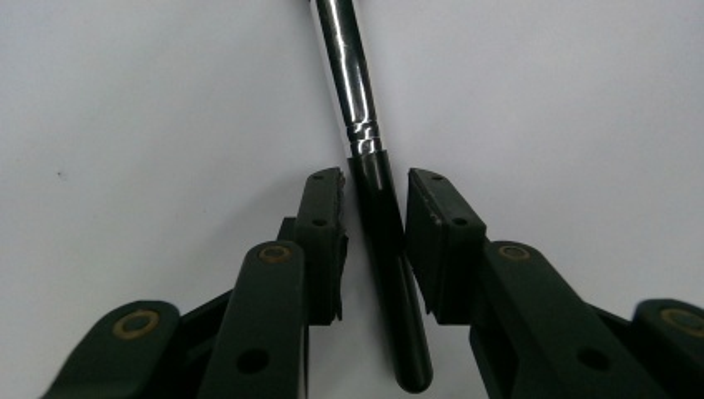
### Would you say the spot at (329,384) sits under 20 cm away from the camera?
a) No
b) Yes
b

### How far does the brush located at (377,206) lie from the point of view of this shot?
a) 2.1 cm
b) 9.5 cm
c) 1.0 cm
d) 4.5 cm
b

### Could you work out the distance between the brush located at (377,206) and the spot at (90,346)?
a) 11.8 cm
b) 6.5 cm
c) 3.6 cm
b

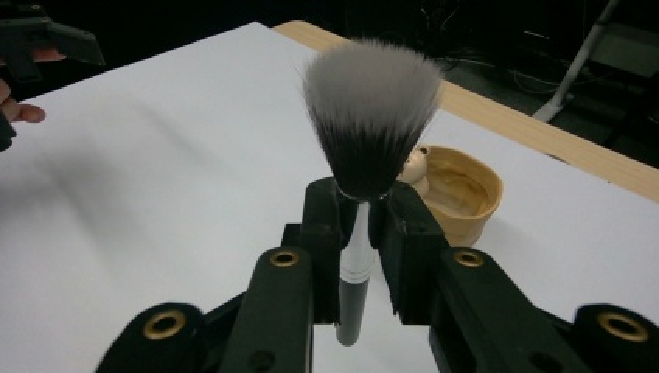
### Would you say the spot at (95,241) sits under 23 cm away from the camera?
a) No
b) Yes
a

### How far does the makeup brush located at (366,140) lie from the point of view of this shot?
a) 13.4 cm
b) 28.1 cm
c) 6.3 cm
c

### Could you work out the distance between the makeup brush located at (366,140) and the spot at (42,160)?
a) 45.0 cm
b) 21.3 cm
a

